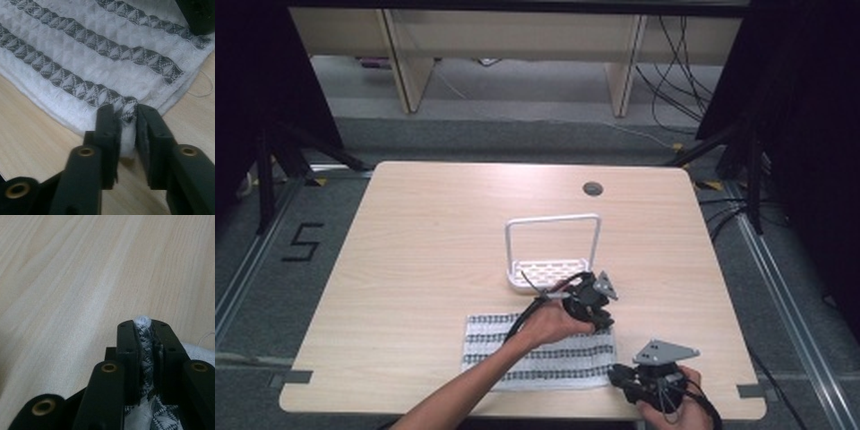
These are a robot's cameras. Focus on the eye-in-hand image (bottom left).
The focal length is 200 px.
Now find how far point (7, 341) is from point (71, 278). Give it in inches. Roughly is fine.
approx. 2 in

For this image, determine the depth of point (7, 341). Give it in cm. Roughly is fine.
approx. 12 cm

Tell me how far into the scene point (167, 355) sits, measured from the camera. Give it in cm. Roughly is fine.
approx. 7 cm

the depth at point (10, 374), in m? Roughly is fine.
approx. 0.11 m

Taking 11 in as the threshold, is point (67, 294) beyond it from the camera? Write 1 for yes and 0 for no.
0

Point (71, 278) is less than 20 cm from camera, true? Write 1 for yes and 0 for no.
1

